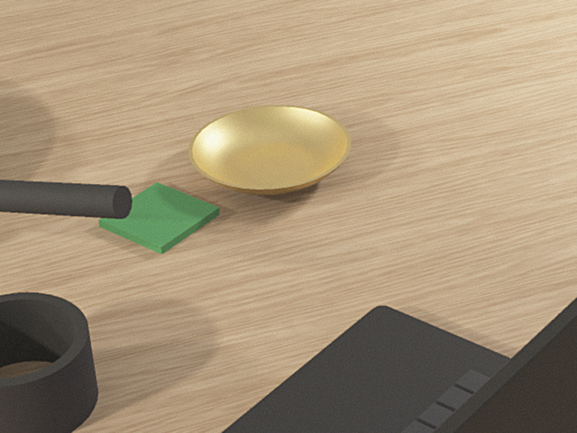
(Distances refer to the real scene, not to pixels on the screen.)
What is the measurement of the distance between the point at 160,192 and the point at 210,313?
0.145 m

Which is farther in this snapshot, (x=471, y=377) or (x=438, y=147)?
(x=438, y=147)

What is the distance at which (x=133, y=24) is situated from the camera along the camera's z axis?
1.411m

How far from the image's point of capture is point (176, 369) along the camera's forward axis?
1.011 m

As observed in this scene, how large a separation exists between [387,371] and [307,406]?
0.056 metres

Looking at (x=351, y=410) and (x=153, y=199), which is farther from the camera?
(x=153, y=199)

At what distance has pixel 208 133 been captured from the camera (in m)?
1.213

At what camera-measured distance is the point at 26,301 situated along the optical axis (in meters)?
1.000

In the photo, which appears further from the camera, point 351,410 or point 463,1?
point 463,1

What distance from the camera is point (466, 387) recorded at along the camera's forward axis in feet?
3.152

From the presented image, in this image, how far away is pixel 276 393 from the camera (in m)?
0.967

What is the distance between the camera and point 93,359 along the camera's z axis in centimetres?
98.2

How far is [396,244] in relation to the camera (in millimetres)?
1110

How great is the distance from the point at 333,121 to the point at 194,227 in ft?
0.481

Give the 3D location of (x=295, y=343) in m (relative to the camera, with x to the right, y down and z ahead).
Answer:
(0.004, 0.079, 1.026)

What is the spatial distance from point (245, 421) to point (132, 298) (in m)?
0.164

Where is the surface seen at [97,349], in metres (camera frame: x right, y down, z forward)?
(-0.120, 0.084, 1.032)
